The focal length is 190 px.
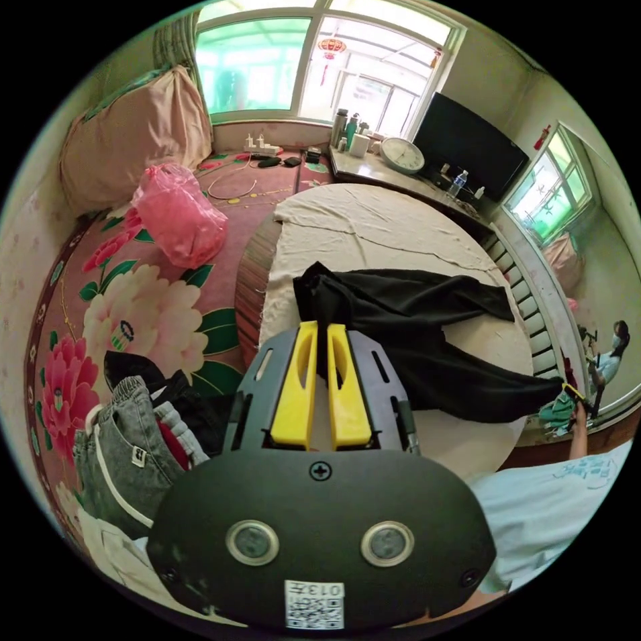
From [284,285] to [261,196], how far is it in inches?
28.00

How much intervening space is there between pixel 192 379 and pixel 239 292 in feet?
0.977

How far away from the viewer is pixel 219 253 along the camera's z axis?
2.220ft

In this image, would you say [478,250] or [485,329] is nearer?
[485,329]

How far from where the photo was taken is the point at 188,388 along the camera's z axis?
35.4 centimetres

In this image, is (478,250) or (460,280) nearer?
(460,280)

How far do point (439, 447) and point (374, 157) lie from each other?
6.445 feet

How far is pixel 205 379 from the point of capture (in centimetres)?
47.8

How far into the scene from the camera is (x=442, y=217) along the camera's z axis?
100.5 cm

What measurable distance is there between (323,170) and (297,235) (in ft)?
3.168

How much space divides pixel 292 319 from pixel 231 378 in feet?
0.818

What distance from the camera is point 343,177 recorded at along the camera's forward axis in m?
0.962

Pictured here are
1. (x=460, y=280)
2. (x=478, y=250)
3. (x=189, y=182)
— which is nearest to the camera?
(x=189, y=182)

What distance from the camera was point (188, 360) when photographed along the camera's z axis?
19.39 inches

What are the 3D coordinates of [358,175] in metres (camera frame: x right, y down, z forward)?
(0.229, -0.896, 0.954)

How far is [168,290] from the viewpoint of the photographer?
0.580m

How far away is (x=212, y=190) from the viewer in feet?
2.917

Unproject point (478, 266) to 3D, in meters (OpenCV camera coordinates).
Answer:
(0.924, -0.319, 0.844)

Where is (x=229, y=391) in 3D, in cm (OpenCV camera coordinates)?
(-25.7, 20.0, 47.6)

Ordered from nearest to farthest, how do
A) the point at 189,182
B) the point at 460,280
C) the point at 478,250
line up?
the point at 189,182 → the point at 460,280 → the point at 478,250

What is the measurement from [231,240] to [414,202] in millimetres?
1109

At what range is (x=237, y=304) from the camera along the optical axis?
489mm
